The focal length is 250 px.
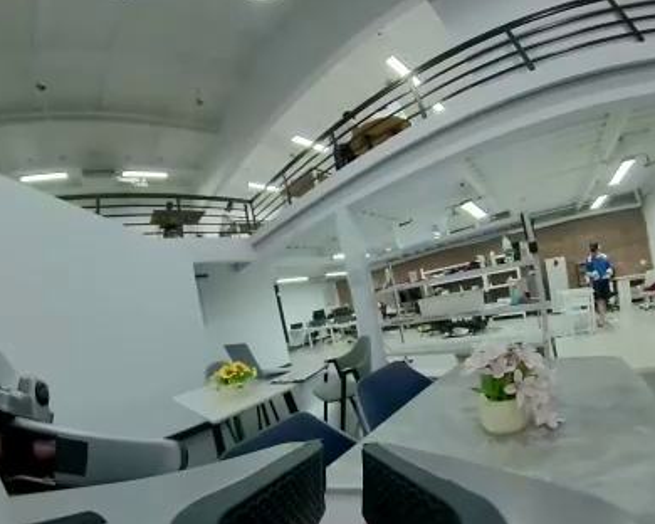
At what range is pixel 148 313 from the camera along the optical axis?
2216 millimetres

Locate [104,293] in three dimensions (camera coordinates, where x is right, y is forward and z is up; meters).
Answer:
(-2.049, 1.926, -0.178)

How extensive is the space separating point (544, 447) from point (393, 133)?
12.568 ft

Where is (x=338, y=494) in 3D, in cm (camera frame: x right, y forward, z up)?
(1.5, 31.7, -39.1)

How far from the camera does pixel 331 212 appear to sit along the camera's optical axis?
366.4cm

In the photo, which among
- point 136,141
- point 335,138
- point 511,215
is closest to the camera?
point 511,215

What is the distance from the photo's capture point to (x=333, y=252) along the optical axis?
20.621 ft

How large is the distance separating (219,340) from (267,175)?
499.5 centimetres

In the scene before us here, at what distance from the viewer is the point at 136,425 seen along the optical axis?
1.719 meters

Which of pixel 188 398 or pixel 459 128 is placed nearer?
pixel 188 398

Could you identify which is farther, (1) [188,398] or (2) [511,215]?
(2) [511,215]

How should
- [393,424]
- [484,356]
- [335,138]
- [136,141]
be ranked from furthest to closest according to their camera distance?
[136,141], [335,138], [393,424], [484,356]

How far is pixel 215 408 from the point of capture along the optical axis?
3.135 ft

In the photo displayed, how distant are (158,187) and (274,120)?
4.136 metres

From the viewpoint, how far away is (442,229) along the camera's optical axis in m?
2.789

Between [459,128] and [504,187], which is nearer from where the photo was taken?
[459,128]

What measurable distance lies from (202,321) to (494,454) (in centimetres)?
295.8

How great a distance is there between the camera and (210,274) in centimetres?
533.4

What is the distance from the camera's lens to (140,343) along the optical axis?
6.693 ft

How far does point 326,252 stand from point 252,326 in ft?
8.268

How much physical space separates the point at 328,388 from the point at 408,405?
1343mm

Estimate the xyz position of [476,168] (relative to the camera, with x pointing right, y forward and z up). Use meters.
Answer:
(2.083, 3.350, 1.417)

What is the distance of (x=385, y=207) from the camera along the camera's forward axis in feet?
14.508
